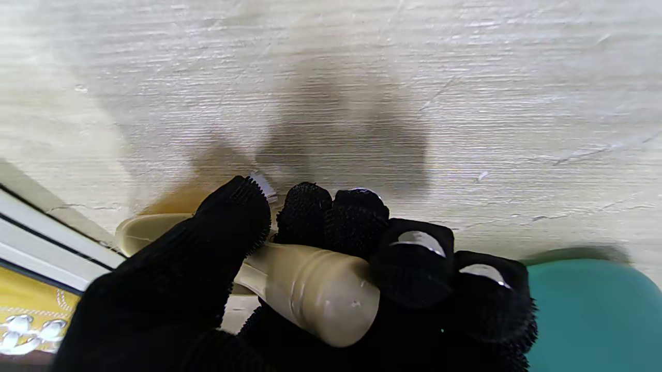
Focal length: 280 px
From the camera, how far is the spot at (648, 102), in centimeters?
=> The spot at (648, 102) sits about 8.5 cm away.
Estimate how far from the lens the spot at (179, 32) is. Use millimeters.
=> 79 mm or so.
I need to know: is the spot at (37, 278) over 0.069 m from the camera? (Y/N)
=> Y.
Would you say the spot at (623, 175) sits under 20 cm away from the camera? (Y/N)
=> Y.
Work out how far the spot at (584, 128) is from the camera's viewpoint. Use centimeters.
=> 9.5 cm or so.
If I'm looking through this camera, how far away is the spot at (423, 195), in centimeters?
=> Close to 12.6 cm.
